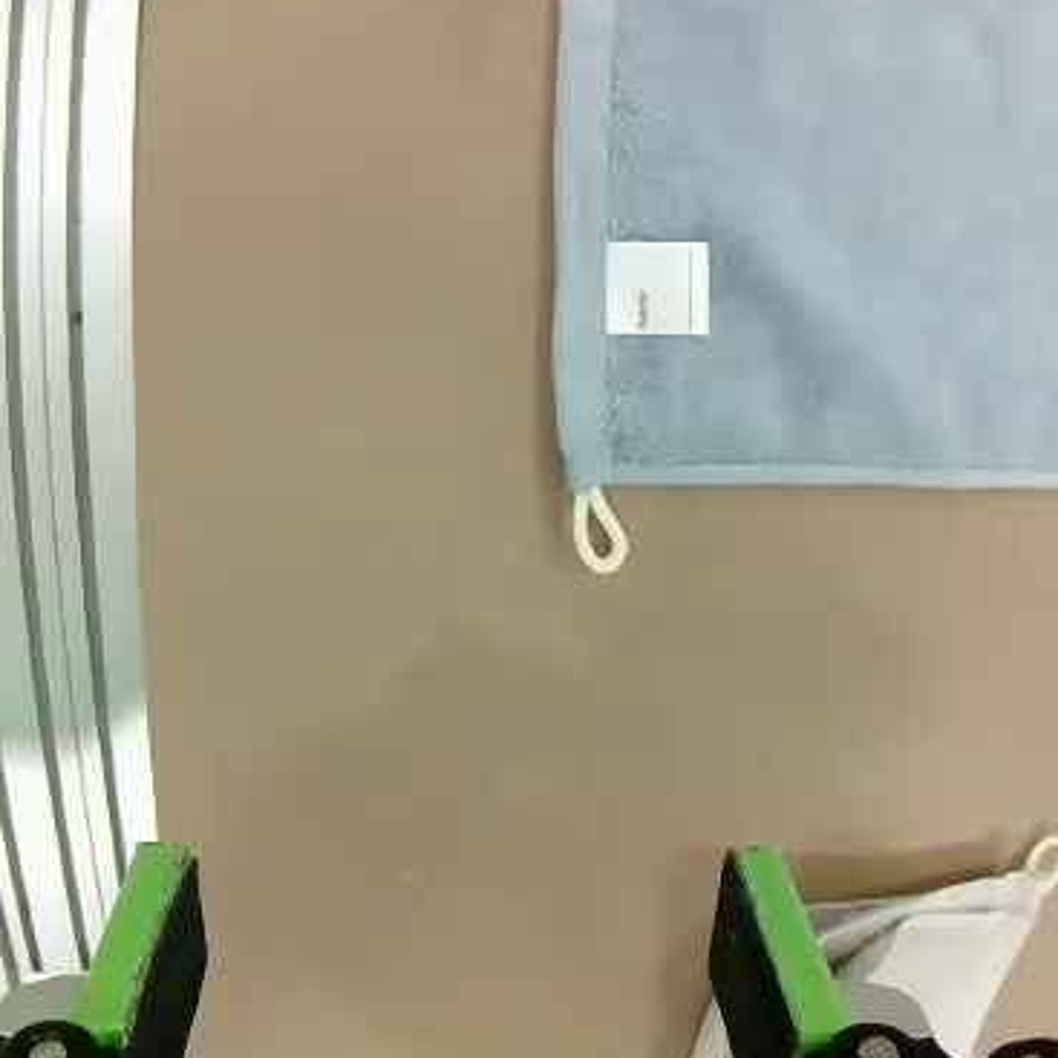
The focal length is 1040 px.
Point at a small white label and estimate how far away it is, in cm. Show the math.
Pixel: (652, 278)
Endpoints: (657, 243), (657, 335)
Span in the image = 335 − 243 = 92 px
True span ≈ 3.2 cm
Distance from the camera = focal length × true span / span in the image = 1040 × 3.2 / 92 = 36.2 cm
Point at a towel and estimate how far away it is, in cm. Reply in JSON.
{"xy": [909, 139], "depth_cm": 33.4}
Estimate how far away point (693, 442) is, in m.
0.36
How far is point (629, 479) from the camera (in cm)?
35.9
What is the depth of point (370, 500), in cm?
34.7
